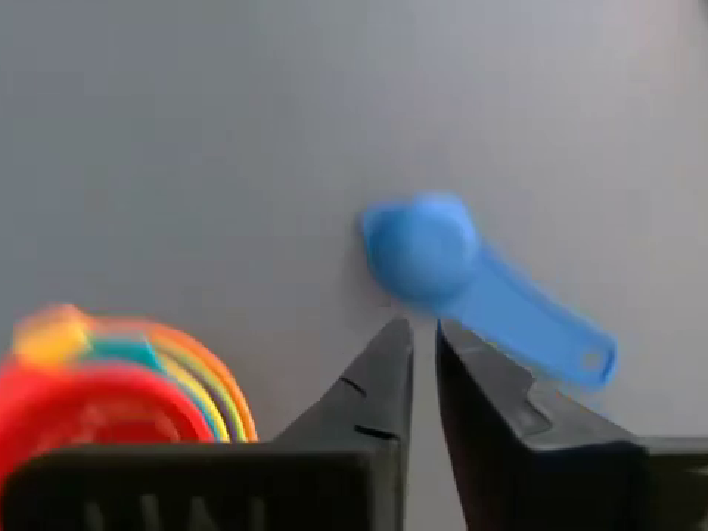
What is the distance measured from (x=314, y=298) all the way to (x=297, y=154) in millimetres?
71

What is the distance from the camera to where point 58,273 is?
205 mm

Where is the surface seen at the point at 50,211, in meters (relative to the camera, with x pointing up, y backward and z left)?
(0.023, -0.211, 0.127)

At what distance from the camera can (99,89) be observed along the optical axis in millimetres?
229

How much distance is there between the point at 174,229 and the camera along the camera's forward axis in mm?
216

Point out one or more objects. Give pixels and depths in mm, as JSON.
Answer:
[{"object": "blue cup", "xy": [427, 252], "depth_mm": 215}]

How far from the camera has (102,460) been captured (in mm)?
36

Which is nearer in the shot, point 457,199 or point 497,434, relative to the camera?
point 497,434

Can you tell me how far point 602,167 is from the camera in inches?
10.21

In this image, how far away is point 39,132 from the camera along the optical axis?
0.22 metres

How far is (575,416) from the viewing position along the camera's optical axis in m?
0.06

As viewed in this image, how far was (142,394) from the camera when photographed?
0.14m

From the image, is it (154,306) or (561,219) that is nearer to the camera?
(154,306)

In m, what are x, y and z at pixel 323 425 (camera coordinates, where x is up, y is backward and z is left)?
(-0.021, -0.063, 0.004)

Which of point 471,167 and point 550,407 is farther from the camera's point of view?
point 471,167

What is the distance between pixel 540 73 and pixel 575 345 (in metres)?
0.16

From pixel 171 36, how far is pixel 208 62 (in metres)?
0.02

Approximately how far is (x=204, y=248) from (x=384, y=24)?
157 millimetres
